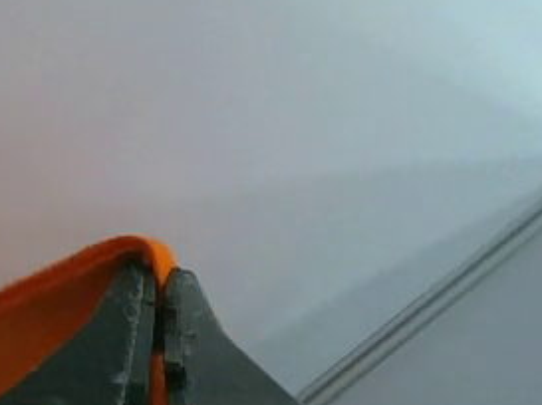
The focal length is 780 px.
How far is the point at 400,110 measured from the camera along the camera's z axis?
0.718m

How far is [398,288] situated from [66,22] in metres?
0.660

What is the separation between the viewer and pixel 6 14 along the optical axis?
401 mm

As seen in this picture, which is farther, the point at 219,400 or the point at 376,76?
the point at 376,76

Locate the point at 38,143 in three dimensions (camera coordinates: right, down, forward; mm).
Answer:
(-148, -37, 477)

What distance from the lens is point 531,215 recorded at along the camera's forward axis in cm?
103.8

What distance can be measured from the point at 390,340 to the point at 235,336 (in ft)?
0.888

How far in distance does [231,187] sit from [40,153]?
19.2cm

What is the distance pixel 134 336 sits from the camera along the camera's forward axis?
0.103m

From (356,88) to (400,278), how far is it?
1.274 ft

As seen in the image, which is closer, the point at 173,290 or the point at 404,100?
the point at 173,290

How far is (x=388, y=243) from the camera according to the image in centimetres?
88.9

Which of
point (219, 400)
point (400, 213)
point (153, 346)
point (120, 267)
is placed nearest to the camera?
point (219, 400)

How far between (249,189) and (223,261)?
87mm

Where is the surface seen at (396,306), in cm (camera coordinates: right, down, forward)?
(15.7, 13.4, 102.4)

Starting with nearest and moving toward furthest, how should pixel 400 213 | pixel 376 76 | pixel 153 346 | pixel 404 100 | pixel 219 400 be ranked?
1. pixel 219 400
2. pixel 153 346
3. pixel 376 76
4. pixel 404 100
5. pixel 400 213

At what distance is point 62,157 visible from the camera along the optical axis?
498mm

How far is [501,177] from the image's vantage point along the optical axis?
3.163ft

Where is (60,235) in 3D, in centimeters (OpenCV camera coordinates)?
(-15.3, 2.4, 54.9)

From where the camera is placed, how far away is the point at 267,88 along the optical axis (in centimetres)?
58.0

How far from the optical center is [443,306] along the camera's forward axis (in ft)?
3.337

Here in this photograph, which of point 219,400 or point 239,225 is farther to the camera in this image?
point 239,225

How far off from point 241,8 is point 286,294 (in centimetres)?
39.1
